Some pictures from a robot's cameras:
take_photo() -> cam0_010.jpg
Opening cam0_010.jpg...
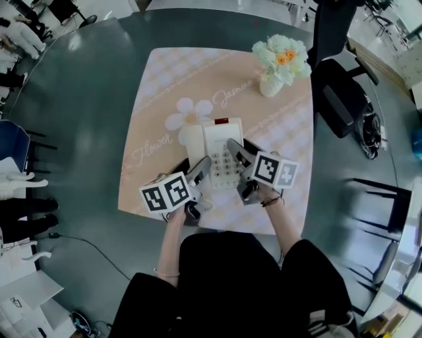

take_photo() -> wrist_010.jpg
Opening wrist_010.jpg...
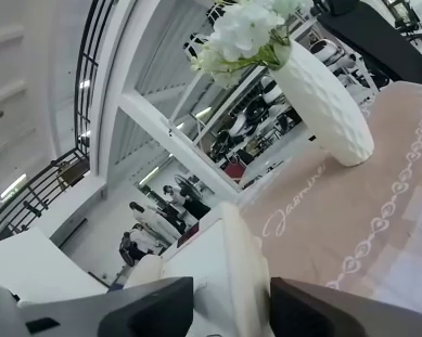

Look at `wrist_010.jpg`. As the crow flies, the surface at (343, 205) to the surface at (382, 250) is 0.3 ft.
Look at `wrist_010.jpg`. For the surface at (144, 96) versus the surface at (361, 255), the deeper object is the surface at (144, 96).
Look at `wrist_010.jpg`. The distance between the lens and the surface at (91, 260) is 11.2 ft.
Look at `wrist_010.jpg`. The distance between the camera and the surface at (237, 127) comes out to 6.0 ft.
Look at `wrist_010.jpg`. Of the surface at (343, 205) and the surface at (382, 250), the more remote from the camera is the surface at (343, 205).
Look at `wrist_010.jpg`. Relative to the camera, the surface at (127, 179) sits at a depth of 16.4 ft.
